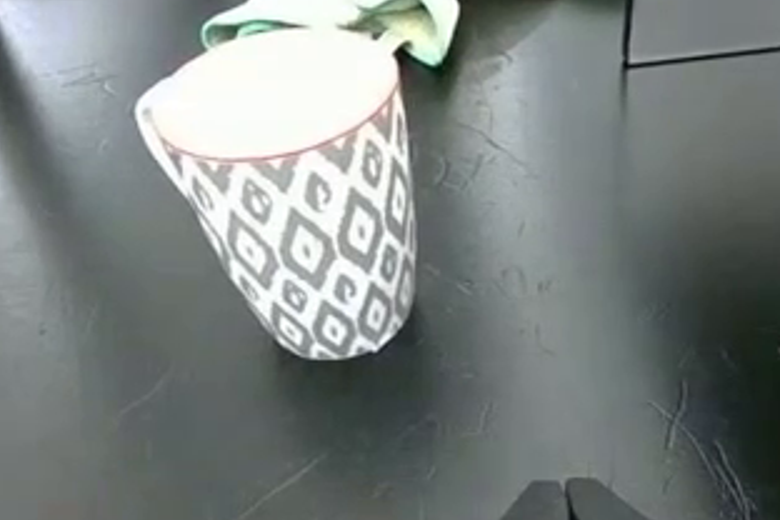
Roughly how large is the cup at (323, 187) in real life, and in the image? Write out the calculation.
True span ≈ 12.2 cm
Opposite edges: (233, 43), (406, 318)
Span in pixels = √((406 - 233)² + (318 - 43)²) = 325 px
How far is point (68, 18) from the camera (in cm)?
57.6
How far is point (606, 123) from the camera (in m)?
0.43
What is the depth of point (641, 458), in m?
0.28
